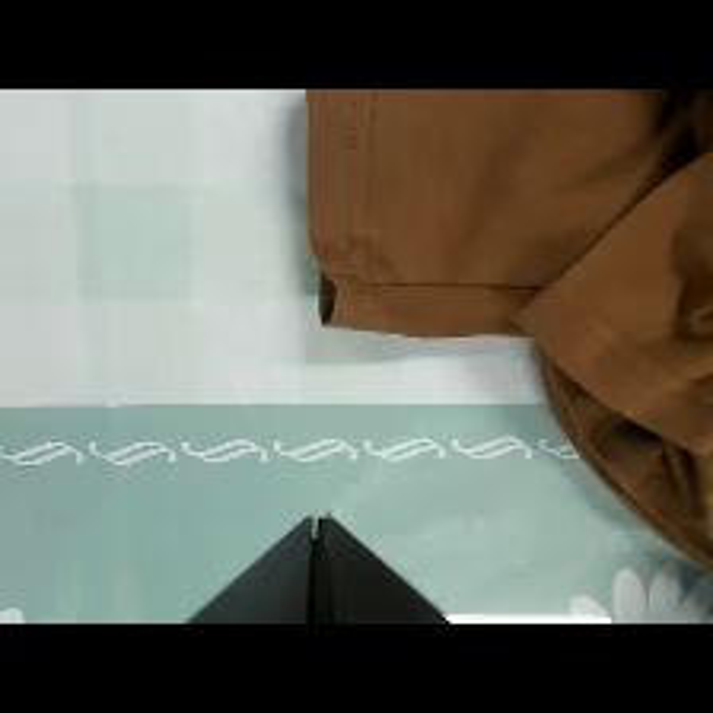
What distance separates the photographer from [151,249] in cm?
26.9

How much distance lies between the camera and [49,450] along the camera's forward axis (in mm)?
288

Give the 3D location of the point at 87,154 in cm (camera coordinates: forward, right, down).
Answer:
(25.6, -7.8, -8.5)

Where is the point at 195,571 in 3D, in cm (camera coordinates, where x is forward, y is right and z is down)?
(31.1, -4.8, 7.5)

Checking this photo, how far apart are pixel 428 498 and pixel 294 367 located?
81 millimetres

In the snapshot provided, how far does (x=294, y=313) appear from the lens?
0.921 feet

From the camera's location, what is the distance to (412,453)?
302mm

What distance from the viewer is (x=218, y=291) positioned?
27.5 centimetres

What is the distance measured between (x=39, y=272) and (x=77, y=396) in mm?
49

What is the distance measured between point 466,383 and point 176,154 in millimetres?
142

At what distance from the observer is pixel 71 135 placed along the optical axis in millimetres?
254

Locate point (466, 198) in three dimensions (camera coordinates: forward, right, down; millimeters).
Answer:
(271, 58, -73)

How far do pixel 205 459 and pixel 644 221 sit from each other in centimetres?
19.2

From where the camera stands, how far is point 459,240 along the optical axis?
0.275 metres

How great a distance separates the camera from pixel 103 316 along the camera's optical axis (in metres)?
0.274

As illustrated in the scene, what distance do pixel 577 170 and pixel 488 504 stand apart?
139 millimetres

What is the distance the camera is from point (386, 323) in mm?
275

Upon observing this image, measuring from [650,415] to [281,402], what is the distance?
0.141 metres
